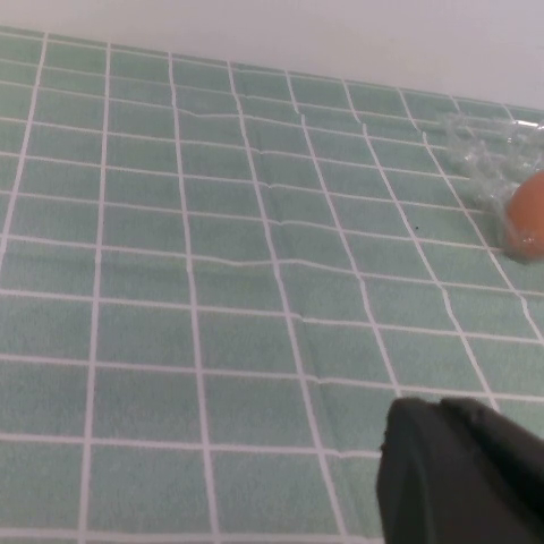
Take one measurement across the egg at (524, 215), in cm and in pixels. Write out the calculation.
True size ≈ 5.0 cm
Opposite edges: (524, 183), (524, 257)
Apparent size = 257 - 183 = 74 px
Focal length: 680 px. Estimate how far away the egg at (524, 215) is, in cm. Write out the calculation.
Depth = focal length * true size / apparent size = 680 * 5.0 / 74 = 45.9 cm
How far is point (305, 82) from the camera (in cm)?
61.1
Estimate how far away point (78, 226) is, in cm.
41.6
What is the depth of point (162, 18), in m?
0.563
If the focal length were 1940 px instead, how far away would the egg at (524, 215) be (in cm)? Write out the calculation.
Depth = focal length * true size / apparent size = 1940 * 5.0 / 74 = 131.1 cm
